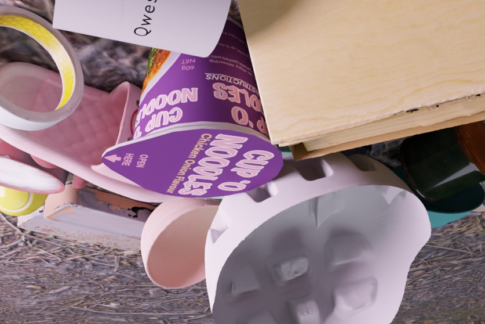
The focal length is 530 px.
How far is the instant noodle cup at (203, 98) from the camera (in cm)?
43.2
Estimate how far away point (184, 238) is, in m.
0.73
